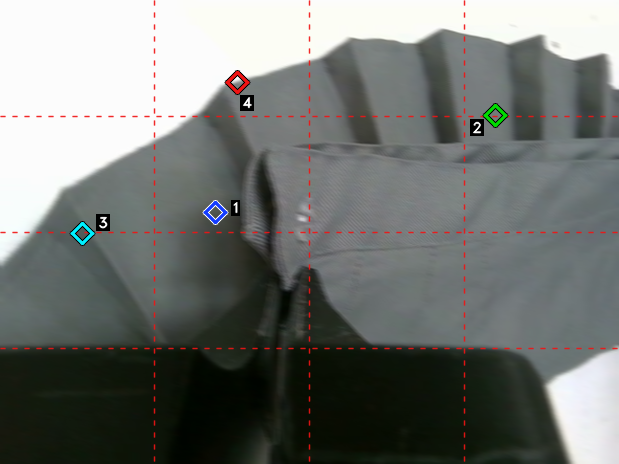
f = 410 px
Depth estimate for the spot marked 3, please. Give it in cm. 16.6
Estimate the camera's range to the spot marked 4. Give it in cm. 19.8
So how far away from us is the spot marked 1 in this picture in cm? 18.7
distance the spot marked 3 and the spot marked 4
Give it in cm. 9.8
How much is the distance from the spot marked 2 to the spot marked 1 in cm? 19.9
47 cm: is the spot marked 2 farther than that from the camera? No
